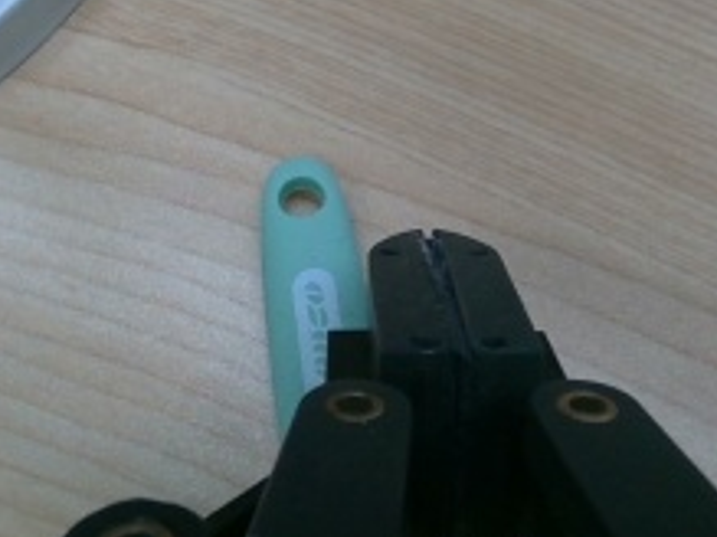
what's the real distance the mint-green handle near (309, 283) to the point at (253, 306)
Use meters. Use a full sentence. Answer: The 3D distance between the mint-green handle near (309, 283) and the point at (253, 306) comes to 0.018 meters.
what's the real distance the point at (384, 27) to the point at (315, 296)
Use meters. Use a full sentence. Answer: The 3D distance between the point at (384, 27) and the point at (315, 296) comes to 0.068 meters.
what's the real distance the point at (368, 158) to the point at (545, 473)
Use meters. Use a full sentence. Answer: The 3D distance between the point at (368, 158) and the point at (545, 473) comes to 0.078 meters.
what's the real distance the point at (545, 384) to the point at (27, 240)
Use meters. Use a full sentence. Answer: The 3D distance between the point at (545, 384) and the point at (27, 240) comes to 0.096 meters.
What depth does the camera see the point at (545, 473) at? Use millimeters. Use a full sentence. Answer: The point at (545, 473) is at a depth of 67 millimeters.
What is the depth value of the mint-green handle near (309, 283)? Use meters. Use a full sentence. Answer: The mint-green handle near (309, 283) has a depth from the camera of 0.110 meters.
